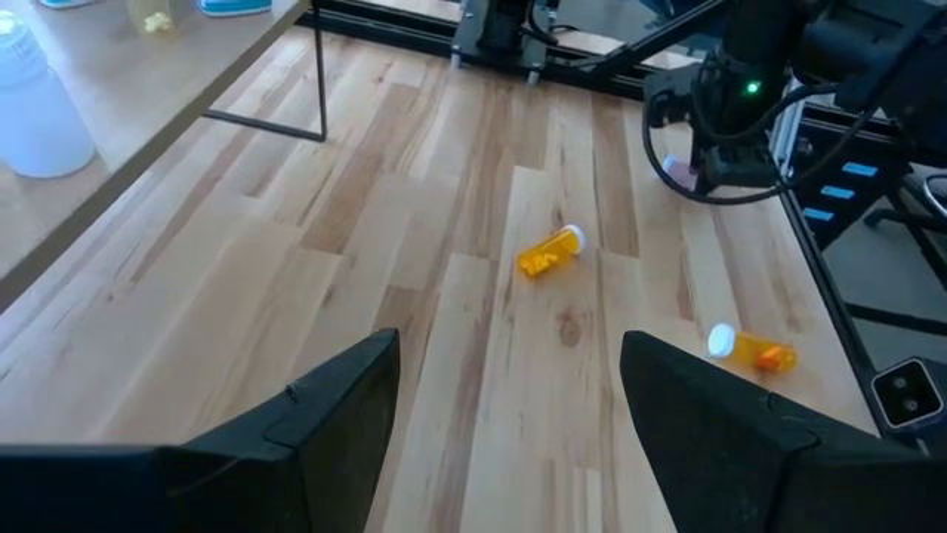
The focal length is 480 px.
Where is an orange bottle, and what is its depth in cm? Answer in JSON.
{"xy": [564, 245], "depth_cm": 43.1}
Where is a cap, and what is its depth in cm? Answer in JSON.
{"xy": [721, 339], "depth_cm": 38.8}
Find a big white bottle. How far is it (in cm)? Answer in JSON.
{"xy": [48, 145], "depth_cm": 20.9}
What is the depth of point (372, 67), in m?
0.608
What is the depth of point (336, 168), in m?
0.473
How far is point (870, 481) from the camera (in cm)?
4.8
